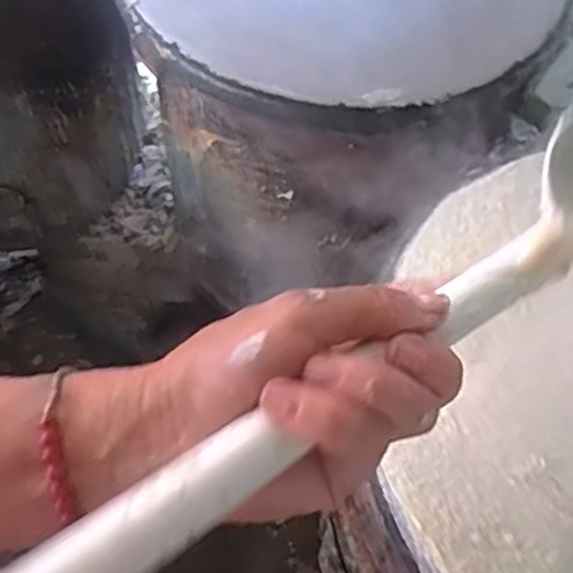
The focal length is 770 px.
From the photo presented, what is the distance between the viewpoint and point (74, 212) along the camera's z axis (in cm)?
98.6

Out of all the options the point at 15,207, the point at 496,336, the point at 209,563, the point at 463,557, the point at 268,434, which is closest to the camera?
the point at 268,434

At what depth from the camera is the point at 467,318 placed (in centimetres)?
29.3

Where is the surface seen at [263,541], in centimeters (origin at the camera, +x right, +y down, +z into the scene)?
(-3.7, 38.5, 118.0)

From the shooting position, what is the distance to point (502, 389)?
46.1 centimetres

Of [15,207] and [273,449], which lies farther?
[15,207]

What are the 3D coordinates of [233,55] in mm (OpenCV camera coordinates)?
(-40, -175, 569)

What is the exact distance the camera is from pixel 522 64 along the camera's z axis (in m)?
0.589

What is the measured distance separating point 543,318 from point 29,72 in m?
0.551

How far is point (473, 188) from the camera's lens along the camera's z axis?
1.771 feet

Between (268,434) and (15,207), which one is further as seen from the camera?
(15,207)

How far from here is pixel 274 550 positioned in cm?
117.9

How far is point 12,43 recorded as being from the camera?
0.714m

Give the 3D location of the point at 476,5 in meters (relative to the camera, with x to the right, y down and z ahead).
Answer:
(0.150, -0.223, 0.601)

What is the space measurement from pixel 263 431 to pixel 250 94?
14.83 inches

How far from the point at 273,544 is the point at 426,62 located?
83.3 centimetres

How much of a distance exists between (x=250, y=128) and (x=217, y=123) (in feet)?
0.155

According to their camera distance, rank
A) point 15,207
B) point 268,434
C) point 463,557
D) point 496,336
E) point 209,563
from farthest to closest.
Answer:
point 209,563, point 15,207, point 496,336, point 463,557, point 268,434

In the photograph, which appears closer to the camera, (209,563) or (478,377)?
(478,377)

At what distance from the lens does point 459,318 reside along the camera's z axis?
11.40 inches

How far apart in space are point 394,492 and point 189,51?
34.9cm

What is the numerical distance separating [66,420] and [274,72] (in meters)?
0.371

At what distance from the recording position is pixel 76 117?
0.870 m
